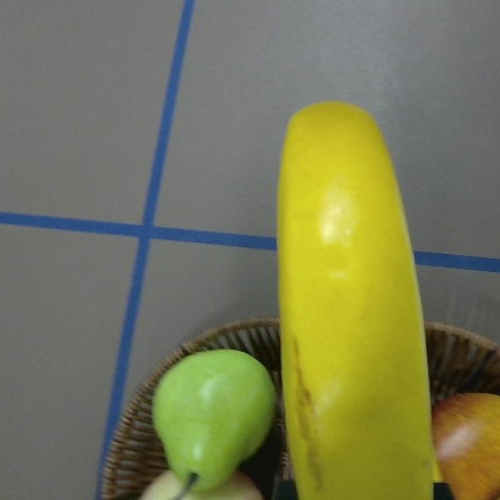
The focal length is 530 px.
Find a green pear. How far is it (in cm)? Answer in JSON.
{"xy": [214, 408], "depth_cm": 30.8}
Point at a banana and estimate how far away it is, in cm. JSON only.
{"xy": [350, 330], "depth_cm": 12.8}
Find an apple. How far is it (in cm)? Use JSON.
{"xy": [486, 435], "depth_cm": 29.0}
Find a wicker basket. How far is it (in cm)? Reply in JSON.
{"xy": [477, 352], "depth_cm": 33.1}
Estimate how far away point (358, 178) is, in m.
0.143
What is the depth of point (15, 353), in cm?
42.2
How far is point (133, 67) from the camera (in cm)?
46.7
